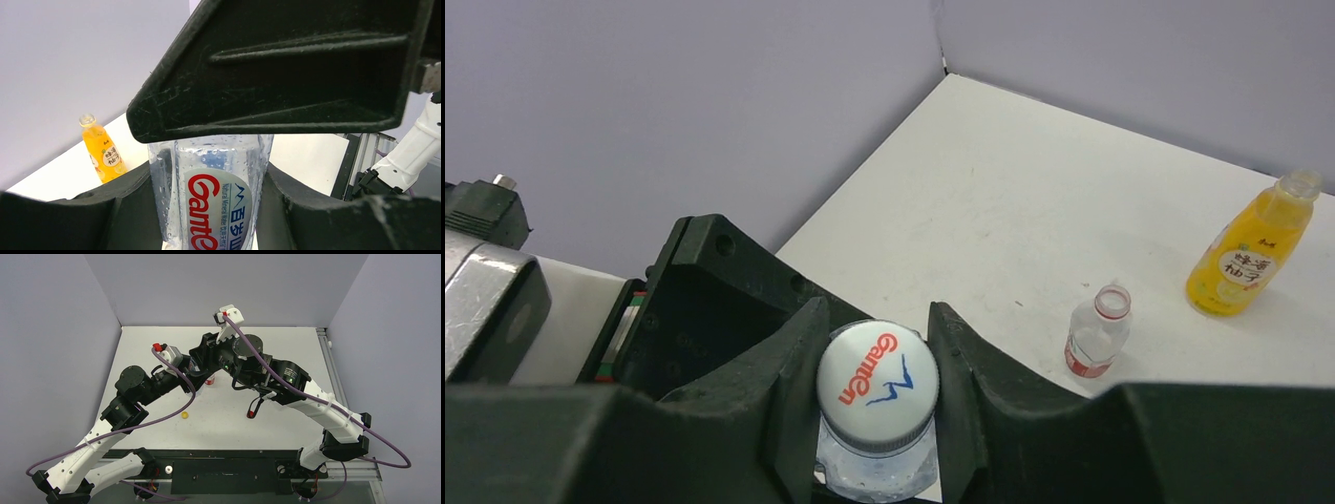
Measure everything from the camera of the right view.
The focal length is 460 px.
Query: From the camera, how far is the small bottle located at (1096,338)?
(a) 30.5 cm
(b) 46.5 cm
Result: b
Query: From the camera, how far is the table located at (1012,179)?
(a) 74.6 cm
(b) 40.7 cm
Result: a
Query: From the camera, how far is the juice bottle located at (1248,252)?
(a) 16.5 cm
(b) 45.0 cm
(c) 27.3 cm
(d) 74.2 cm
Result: b
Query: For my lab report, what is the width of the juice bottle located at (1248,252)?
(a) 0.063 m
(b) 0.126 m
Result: a
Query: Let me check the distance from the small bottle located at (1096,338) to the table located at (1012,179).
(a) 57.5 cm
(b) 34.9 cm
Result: b
